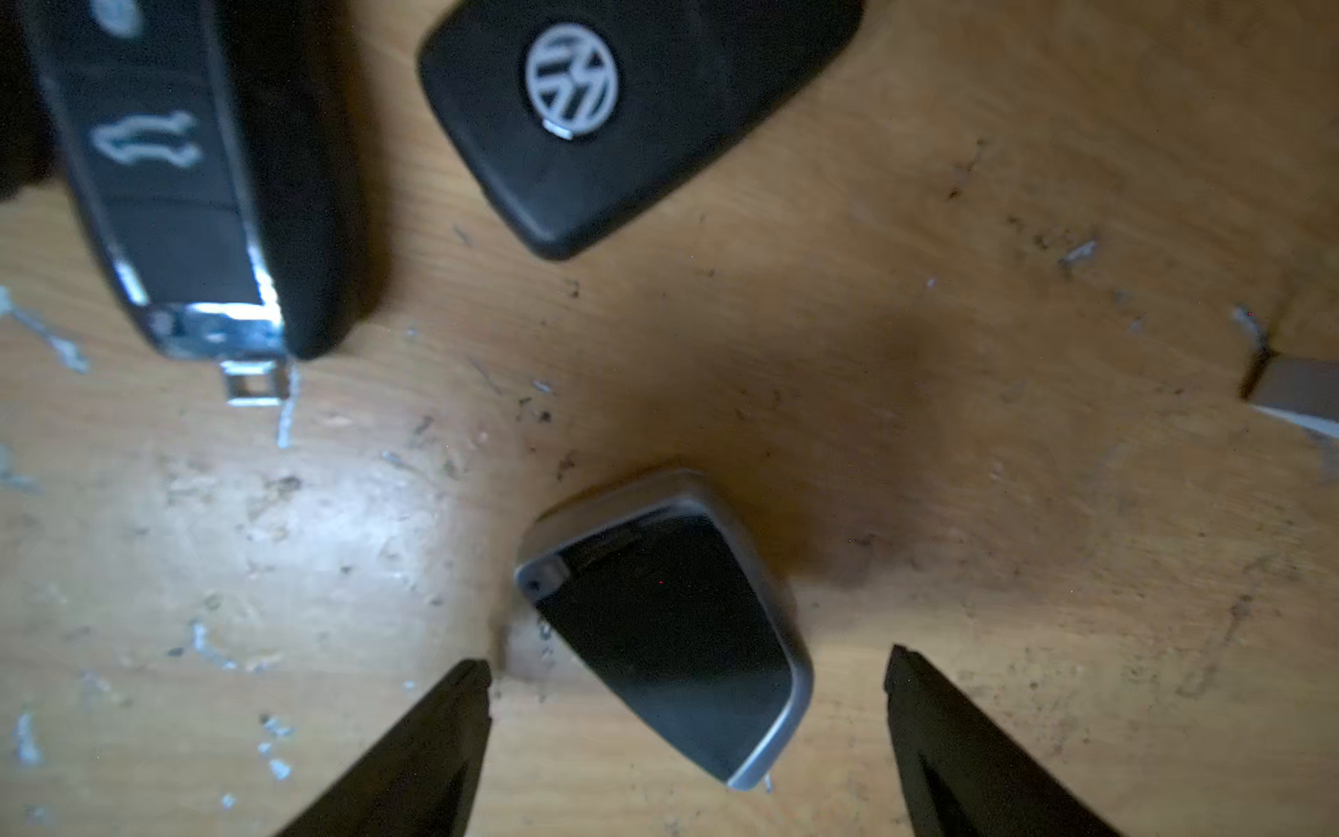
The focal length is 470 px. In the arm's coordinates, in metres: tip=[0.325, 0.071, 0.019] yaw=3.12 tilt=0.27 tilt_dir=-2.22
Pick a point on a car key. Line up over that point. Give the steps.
Car key: pixel (667, 630)
Going straight down, the gripper lands at: (680, 679)
Offset right in the image: about -0.002 m
Offset up in the image: about 0.011 m
Image right, in the arm's axes = (cos(yaw), sin(yaw)) = (cos(3.12), sin(3.12)) = (-1.000, 0.022)
Image up, in the arm's axes = (-sin(yaw), cos(yaw)) = (-0.022, -1.000)
Move = offset right * image right + offset up * image up = -0.002 * (-1.000, 0.022) + 0.011 * (-0.022, -1.000) = (0.002, -0.011) m
Target = tip + move = (0.325, 0.071) + (0.002, -0.011) = (0.327, 0.060) m
Distance to move = sqrt(0.002^2 + (-0.011)^2) = 0.011 m
Lined up before the move (within 0.02 m)? 0.011 < 0.02, so yes
